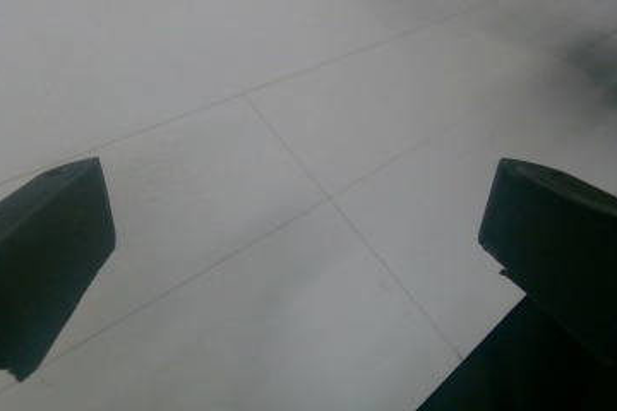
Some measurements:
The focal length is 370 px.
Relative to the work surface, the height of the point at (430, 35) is 0.000 metres.
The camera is 0.179 metres above the work surface.
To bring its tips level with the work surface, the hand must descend 0.090 metres.
